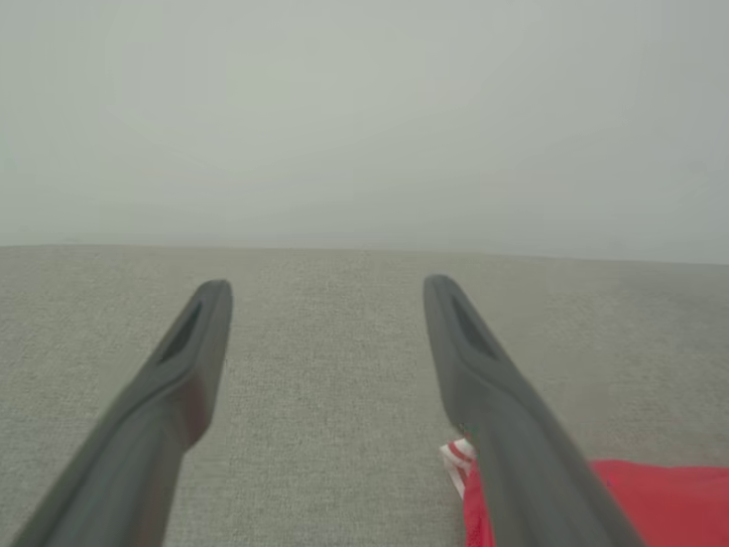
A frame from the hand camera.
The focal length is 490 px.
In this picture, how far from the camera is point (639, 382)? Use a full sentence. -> The camera is separated from point (639, 382) by 34 centimetres.
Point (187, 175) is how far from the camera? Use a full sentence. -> The camera sees point (187, 175) at a depth of 62 centimetres.
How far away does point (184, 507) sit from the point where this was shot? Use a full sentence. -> The camera sees point (184, 507) at a depth of 24 centimetres.
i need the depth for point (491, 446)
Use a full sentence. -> Point (491, 446) lies at roughly 7 centimetres from the camera.
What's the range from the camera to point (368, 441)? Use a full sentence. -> The estimated depth of point (368, 441) from the camera is 28 centimetres.
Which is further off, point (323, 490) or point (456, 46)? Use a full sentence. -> In this photo, of point (323, 490) and point (456, 46), the more distant one is point (456, 46).
